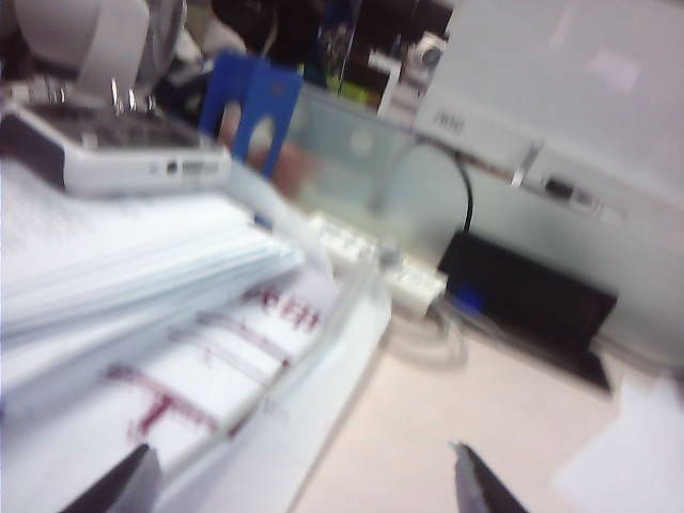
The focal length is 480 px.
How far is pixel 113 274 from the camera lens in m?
0.331

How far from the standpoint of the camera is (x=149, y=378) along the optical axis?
12.86 inches

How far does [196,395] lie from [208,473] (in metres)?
0.055

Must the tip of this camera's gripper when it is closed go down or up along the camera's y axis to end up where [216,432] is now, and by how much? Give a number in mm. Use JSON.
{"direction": "down", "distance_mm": 74}

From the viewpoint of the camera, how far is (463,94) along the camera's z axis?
856 mm

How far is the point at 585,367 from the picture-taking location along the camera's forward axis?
0.620 meters

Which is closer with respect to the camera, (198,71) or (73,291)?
(73,291)

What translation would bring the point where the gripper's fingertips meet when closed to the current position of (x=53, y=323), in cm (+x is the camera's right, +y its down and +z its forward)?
(-16.7, 0.1, 19.4)

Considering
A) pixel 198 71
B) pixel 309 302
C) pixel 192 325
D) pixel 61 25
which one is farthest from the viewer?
pixel 198 71

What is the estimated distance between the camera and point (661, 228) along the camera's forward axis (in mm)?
753

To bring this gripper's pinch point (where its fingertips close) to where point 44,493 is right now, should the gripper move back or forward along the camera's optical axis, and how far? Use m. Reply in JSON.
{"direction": "forward", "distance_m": 0.150}

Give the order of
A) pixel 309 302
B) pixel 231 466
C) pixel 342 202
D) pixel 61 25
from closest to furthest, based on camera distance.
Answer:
pixel 231 466, pixel 309 302, pixel 61 25, pixel 342 202

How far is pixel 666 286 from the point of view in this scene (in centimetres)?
65.7

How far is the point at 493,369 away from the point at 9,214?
1.556ft

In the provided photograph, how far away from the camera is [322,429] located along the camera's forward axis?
36.0 centimetres

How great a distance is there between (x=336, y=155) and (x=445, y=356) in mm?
346

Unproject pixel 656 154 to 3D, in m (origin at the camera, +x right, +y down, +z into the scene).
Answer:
(0.460, -0.156, 0.735)

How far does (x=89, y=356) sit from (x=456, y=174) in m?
0.518

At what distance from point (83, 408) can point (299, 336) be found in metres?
0.174

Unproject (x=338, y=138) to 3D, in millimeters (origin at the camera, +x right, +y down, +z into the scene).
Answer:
(-19, -175, 710)

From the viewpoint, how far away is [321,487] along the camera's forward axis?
33.4 centimetres

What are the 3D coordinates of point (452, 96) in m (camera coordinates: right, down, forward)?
(0.181, -0.288, 0.868)

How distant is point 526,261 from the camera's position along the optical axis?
0.650 meters

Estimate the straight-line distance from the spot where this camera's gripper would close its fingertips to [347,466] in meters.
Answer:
0.288

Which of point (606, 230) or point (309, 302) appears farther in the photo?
point (606, 230)

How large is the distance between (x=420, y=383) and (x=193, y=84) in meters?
0.653

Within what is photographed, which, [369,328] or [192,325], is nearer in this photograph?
[192,325]
